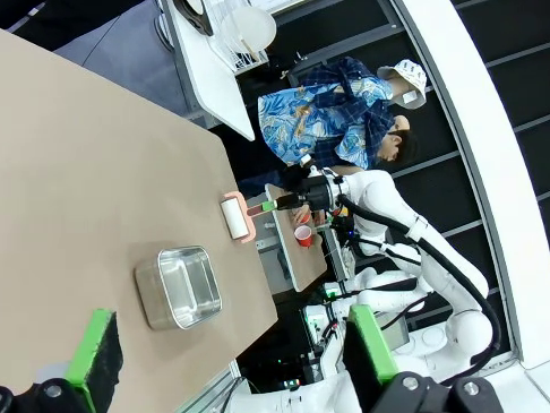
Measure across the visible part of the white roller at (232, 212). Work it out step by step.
True span ≈ 10.2 cm
Endpoints: (227, 199), (241, 236)
Span in the image = √((241 - 227)² + (236 - 199)²) = 40 px
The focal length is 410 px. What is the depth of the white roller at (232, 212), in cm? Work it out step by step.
Depth = focal length · true span / span in the image = 410 · 10.2 / 40 = 104.5 cm
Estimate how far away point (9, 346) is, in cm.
36.4
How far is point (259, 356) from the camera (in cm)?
212.7
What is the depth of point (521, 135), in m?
3.46
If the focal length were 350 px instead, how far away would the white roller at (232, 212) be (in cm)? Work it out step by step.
Depth = focal length · true span / span in the image = 350 · 10.2 / 40 = 89.2 cm
